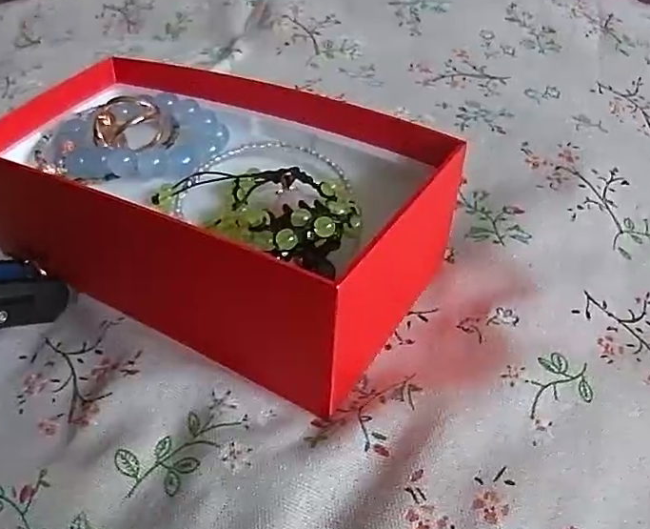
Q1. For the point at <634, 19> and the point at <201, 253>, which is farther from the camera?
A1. The point at <634, 19>.

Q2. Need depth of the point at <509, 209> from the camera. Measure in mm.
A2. 258 millimeters.

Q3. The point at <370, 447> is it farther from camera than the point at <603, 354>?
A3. No.

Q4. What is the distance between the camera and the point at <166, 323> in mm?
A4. 198 millimeters.

